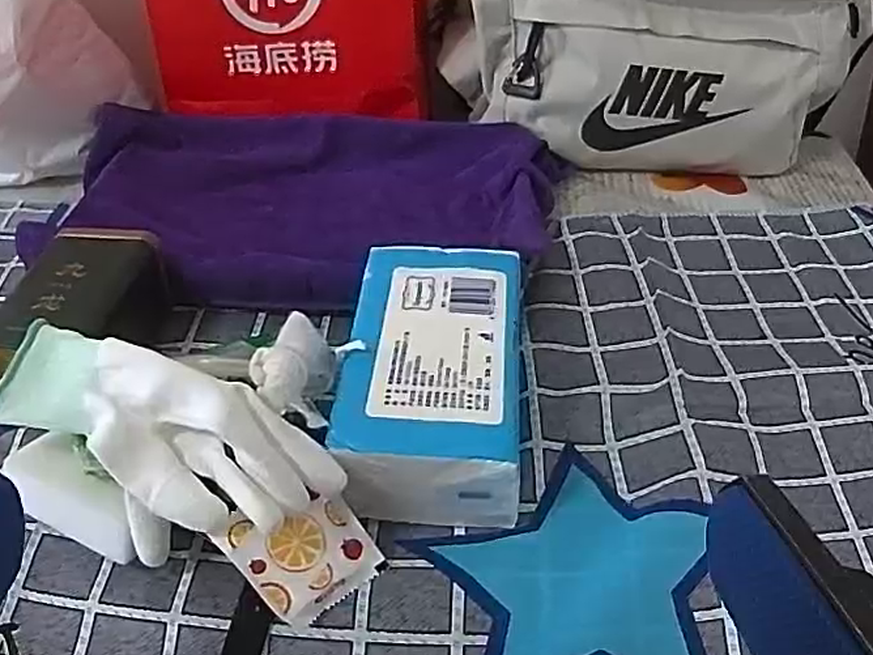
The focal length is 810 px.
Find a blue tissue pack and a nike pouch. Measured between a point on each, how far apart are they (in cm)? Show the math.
Blue tissue pack: at (426, 432), depth: about 36.2 cm
Nike pouch: at (710, 60), depth: about 59.9 cm
Offset in the image plane: about 34.3 cm
Depth offset = 59.9 - 36.2 = 23.7 cm
Straight-line distance = sqrt(offset in the image plane^2 + depth offset^2) = sqrt(34.3^2 + 23.7^2) = 41.7 cm
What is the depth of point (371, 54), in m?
0.651
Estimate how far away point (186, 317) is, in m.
0.529
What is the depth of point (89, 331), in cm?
43.0
